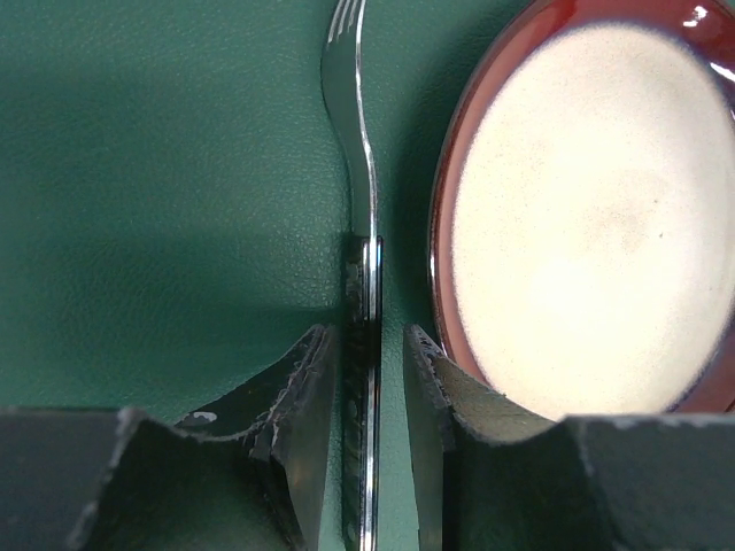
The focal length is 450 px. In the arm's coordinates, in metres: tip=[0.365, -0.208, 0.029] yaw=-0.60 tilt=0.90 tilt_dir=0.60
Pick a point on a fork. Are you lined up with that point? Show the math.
Fork: at (340, 60)
Spot straight below the gripper: (368, 334)
Offset right in the image ≈ -0.009 m
Offset up in the image ≈ 0.088 m
Image right, in the arm's axes = (cos(yaw), sin(yaw)) = (cos(-0.60), sin(-0.60)) = (0.825, -0.565)
Image up, in the arm's axes = (-sin(yaw), cos(yaw)) = (0.565, 0.825)
Move = offset right × image right + offset up × image up = -0.009 × (0.825, -0.565) + 0.088 × (0.565, 0.825) = (0.042, 0.078) m
New position = tip + move = (0.365, -0.208) + (0.042, 0.078) = (0.407, -0.130) m
Distance to move = √(0.042² + 0.078²) = 0.089 m
Lined up (within 0.02 m)? 0.089 ≥ 0.02, so no
